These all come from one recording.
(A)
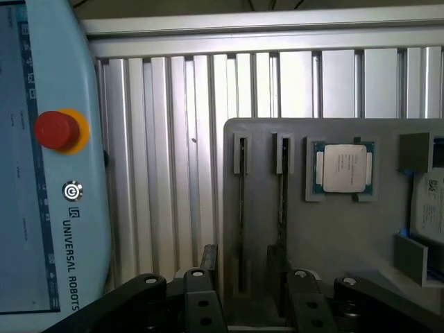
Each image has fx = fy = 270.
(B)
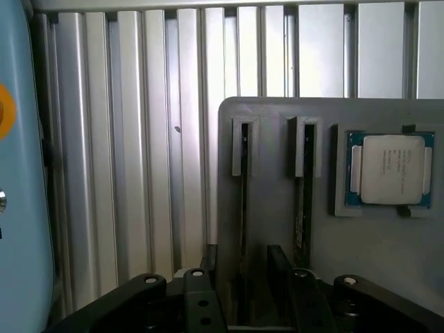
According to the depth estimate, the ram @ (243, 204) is 0.182 m from the camera.
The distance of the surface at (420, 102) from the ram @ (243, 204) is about 0.134 m.
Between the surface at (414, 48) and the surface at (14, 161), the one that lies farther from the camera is the surface at (414, 48).
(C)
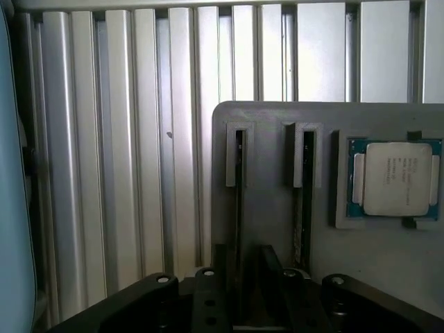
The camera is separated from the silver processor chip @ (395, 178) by 0.155 m.
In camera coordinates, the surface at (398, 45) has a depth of 0.171 m.
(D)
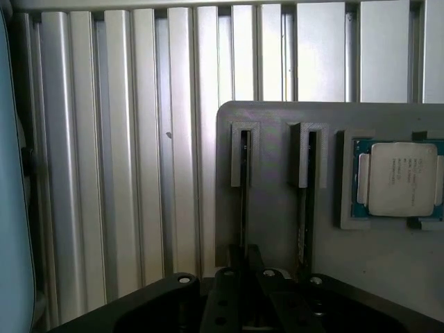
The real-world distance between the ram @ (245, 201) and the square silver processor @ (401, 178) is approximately 0.089 m.
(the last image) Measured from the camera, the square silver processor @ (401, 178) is 0.152 m away.
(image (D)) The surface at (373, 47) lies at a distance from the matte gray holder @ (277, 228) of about 0.129 m.
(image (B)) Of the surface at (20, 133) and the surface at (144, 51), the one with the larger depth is the surface at (144, 51).
